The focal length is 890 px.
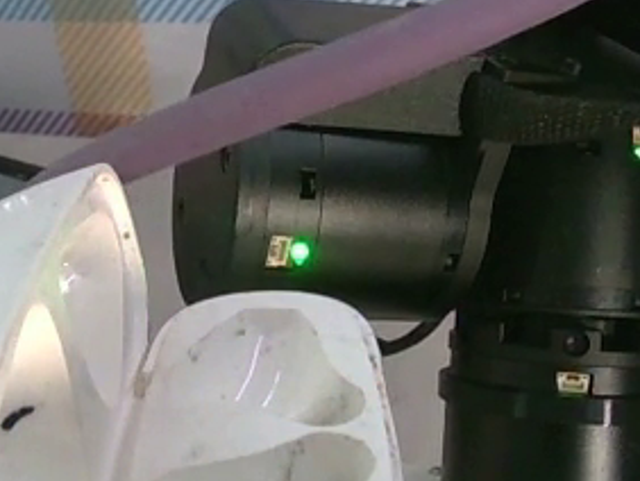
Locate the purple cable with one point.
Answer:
[459,32]

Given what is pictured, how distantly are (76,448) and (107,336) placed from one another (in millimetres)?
13

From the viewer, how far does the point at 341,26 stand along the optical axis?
183mm

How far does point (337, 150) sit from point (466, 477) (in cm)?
9.4

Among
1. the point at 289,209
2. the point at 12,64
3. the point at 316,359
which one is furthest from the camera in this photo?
the point at 12,64

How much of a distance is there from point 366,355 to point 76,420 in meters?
0.025

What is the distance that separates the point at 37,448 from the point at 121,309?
0.021 m

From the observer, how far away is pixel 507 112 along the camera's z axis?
0.184 metres

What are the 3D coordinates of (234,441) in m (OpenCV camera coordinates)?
(-0.006, 0.015, 0.065)

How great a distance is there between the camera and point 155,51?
0.775 m

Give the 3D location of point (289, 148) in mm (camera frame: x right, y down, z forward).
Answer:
(-6, -18, 179)

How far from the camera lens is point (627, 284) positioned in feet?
0.683

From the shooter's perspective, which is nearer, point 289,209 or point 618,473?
point 289,209

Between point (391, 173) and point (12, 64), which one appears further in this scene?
point (12, 64)

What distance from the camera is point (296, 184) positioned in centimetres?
17.8

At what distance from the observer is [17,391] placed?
0.058 meters

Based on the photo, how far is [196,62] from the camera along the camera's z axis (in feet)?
2.519

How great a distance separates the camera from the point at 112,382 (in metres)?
0.073
